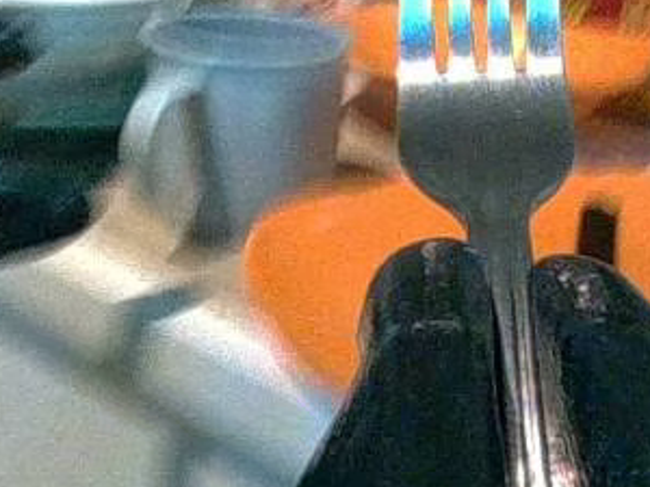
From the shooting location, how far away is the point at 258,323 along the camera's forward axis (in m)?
0.291

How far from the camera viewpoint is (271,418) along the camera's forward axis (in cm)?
27.1

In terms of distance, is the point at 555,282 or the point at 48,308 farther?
the point at 48,308

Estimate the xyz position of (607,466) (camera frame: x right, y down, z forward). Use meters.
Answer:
(0.020, 0.016, 0.062)

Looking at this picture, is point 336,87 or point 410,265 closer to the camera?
point 410,265

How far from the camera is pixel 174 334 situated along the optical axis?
0.288m

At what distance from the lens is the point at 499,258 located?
0.350ft

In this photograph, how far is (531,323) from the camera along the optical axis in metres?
0.087

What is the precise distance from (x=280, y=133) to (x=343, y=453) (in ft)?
0.912

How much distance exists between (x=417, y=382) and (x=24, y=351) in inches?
13.12

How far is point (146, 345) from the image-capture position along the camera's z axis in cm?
30.5

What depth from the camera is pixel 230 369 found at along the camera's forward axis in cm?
27.4

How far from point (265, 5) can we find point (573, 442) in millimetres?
647

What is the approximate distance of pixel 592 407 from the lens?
2.64 inches

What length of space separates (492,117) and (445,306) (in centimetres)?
5.0

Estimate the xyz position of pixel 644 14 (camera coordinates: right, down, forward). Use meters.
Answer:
(0.190, -0.137, 0.503)

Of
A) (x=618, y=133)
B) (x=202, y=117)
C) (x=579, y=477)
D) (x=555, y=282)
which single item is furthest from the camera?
(x=618, y=133)

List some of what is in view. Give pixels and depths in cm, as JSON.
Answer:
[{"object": "fork", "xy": [486, 126], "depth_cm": 12.2}]
